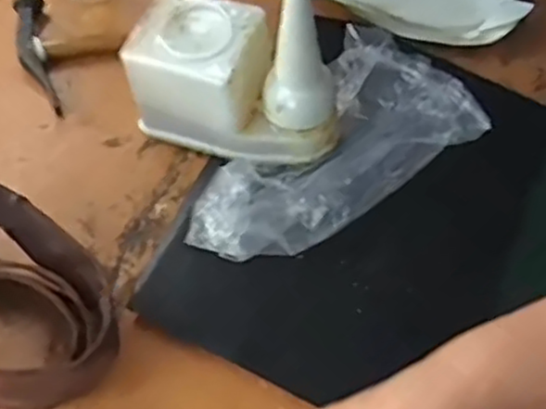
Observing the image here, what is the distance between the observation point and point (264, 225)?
70.4 cm

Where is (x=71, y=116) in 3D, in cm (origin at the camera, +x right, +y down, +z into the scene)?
(-21.5, -9.4, 77.3)

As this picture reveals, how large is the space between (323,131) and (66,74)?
29.3cm

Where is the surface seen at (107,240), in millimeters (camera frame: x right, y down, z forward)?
(-165, 36, 721)

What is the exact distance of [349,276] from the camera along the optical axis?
707 mm

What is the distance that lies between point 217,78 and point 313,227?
17.2cm

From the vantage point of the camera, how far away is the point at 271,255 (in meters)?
0.699

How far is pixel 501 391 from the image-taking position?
0.358m

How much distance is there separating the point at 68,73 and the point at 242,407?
40.2cm

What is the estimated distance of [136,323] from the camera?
2.212 ft

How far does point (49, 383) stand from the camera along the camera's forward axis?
0.569 metres

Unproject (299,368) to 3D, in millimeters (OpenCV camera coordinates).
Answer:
(24, 149, 668)

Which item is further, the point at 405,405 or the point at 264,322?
the point at 264,322

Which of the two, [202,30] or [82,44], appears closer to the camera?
[202,30]

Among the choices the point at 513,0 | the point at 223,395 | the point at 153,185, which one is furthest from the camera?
the point at 513,0

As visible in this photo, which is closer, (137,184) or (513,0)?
(137,184)

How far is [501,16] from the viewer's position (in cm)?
83.7

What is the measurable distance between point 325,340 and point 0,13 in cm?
51.8

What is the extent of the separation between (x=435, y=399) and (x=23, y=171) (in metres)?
0.523

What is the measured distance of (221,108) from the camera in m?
0.687

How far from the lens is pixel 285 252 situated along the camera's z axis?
2.299 feet

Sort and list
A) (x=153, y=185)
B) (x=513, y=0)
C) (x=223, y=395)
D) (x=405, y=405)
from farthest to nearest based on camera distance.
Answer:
(x=513, y=0) → (x=153, y=185) → (x=223, y=395) → (x=405, y=405)

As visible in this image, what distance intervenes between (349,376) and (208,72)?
0.302m
